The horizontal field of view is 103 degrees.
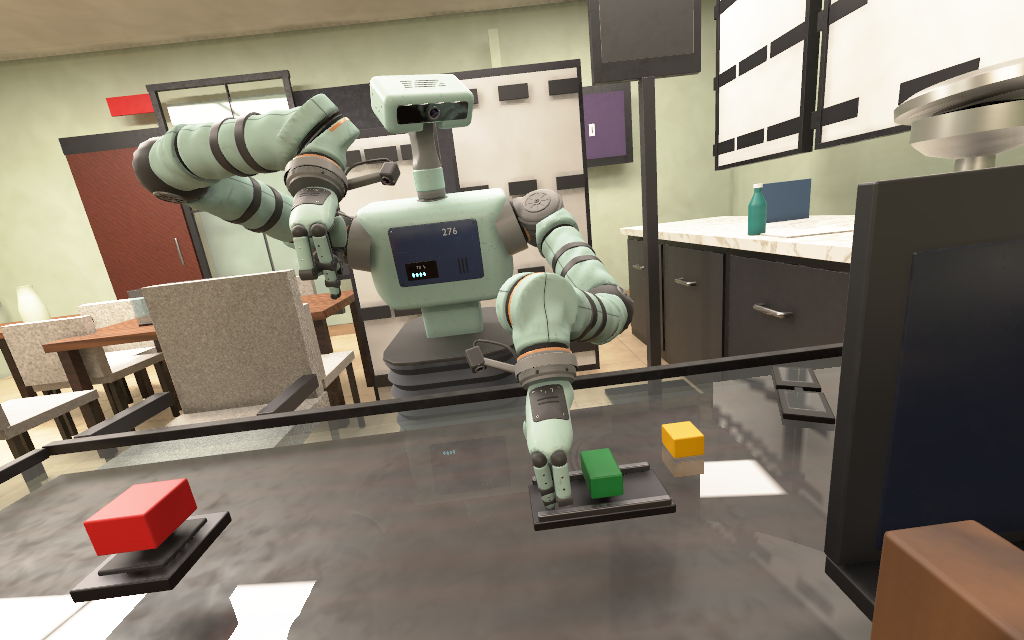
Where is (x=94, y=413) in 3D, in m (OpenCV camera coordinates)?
(-2.262, 0.507, 2.217)

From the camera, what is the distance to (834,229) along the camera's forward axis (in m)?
1.647

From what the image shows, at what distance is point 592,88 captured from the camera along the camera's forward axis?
4.286 m

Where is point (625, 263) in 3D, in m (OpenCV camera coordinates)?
(1.379, -0.686, 4.970)

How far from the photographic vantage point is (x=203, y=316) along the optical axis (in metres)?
1.441

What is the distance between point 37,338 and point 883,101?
4624 mm

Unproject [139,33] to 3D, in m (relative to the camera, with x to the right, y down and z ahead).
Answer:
(-3.578, -2.752, 3.931)

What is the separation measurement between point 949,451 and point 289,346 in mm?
1633

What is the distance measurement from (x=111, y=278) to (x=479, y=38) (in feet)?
15.429

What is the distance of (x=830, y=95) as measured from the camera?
7.079 ft

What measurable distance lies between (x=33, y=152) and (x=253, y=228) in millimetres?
6110

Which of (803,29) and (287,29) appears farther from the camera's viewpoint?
(287,29)

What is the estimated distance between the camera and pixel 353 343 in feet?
14.462

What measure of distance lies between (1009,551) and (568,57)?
204.10 inches

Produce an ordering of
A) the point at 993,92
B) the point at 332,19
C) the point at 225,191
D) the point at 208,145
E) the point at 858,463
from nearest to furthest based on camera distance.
the point at 858,463, the point at 208,145, the point at 225,191, the point at 993,92, the point at 332,19

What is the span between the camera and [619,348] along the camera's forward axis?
3321mm

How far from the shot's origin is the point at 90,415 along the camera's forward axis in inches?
86.91

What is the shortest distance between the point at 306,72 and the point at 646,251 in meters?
4.230

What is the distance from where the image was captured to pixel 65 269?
4664 mm

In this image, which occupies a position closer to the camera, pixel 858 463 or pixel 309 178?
pixel 858 463

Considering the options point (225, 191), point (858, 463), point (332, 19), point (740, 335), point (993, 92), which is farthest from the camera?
point (332, 19)

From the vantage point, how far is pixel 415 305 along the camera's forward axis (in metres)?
0.928

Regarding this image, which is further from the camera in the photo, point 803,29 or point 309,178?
point 803,29
